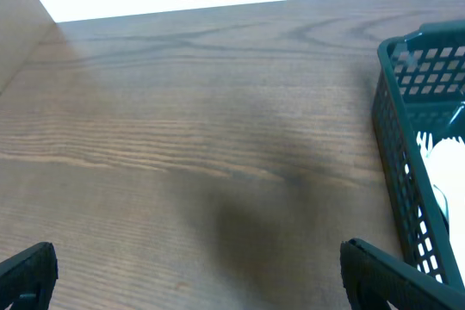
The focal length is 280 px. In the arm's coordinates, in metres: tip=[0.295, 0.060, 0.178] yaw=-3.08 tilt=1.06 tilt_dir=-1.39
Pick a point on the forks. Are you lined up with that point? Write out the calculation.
Forks: pixel (449, 164)
Going straight down, the gripper lands at: (245, 309)
Gap right in the image ~ 0.209 m
Gap up in the image ~ 0.122 m
Image right, in the arm's axes = (cos(yaw), sin(yaw)) = (cos(-3.08), sin(-3.08)) = (-0.998, -0.062)
Image up, in the arm's axes = (-sin(yaw), cos(yaw)) = (0.062, -0.998)
Move = gap right * image right + gap up * image up = 0.209 * (-0.998, -0.062) + 0.122 * (0.062, -0.998) = (-0.201, -0.135) m
New position = tip + move = (0.295, 0.060) + (-0.201, -0.135) = (0.094, -0.075) m
Length of the move = sqrt((-0.201)**2 + (-0.135)**2) = 0.242 m
Lined up (within 0.02 m)? 0.242 >= 0.02, so no
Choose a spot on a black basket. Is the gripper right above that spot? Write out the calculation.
Black basket: pixel (411, 147)
Going straight down, the gripper lands at: (245, 309)
Gap right in the image ~ 0.136 m
Gap up in the image ~ 0.097 m
Image right, in the arm's axes = (cos(yaw), sin(yaw)) = (cos(-3.08), sin(-3.08)) = (-0.998, -0.062)
Image up, in the arm's axes = (-sin(yaw), cos(yaw)) = (0.062, -0.998)
Move = gap right * image right + gap up * image up = 0.136 * (-0.998, -0.062) + 0.097 * (0.062, -0.998) = (-0.130, -0.105) m
New position = tip + move = (0.295, 0.060) + (-0.130, -0.105) = (0.165, -0.045) m
Length of the move = sqrt((-0.130)**2 + (-0.105)**2) = 0.167 m
Lined up (within 0.02 m)? 0.167 >= 0.02, so no
